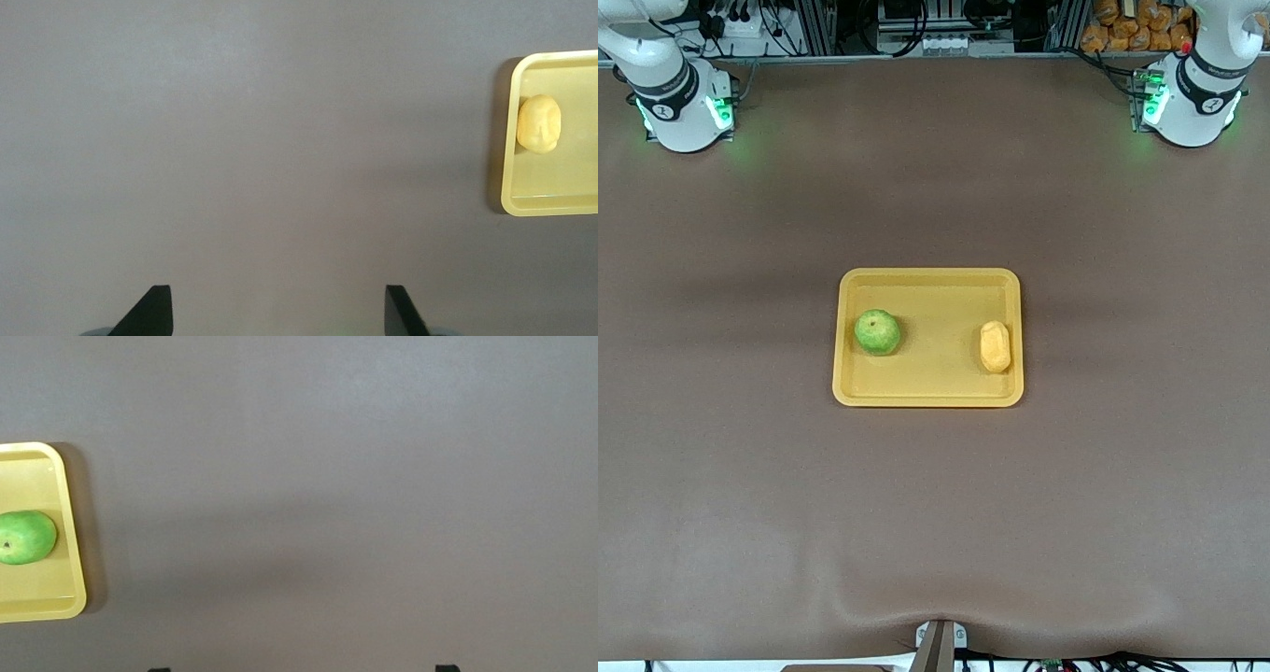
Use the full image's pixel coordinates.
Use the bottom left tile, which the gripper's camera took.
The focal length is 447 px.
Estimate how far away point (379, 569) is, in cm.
67.9
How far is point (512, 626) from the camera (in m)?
0.695
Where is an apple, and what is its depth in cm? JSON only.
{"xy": [21, 537], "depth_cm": 60.1}
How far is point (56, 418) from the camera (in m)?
0.640
